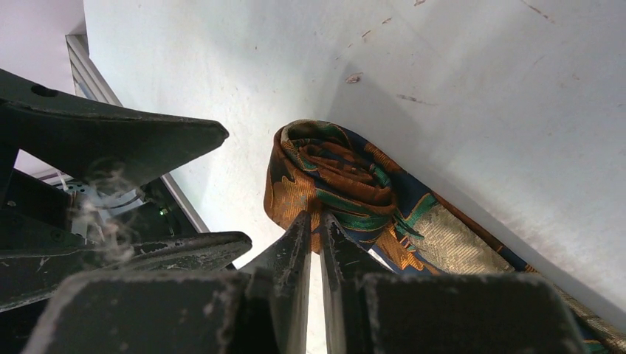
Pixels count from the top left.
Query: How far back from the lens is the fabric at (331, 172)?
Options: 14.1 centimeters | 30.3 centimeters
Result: 14.1 centimeters
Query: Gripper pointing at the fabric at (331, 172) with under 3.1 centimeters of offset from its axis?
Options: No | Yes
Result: Yes
